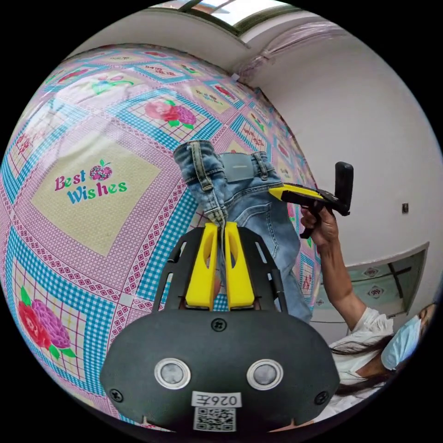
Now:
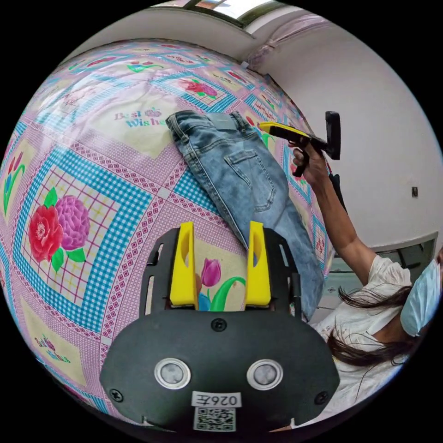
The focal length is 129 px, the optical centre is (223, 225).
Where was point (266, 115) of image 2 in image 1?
[255, 142]
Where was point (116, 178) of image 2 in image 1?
[72, 285]
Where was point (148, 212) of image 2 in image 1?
[116, 322]
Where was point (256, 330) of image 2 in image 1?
on the gripper
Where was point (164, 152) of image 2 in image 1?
[117, 241]
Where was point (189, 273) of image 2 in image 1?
moved
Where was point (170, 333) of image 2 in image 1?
on the gripper
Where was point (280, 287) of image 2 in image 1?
on the gripper
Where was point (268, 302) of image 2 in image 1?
on the gripper
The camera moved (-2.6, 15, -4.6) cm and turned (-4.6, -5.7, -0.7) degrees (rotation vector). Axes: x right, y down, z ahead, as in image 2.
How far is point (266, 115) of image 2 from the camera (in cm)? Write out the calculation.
Same point in image 1: (255, 142)
Lens distortion: too large to triangulate
Depth by eye ≈ 49.0 cm
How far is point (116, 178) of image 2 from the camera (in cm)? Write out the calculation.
Same point in image 1: (72, 285)
Lens distortion: too large to triangulate
Depth by eye ≈ 16.1 cm
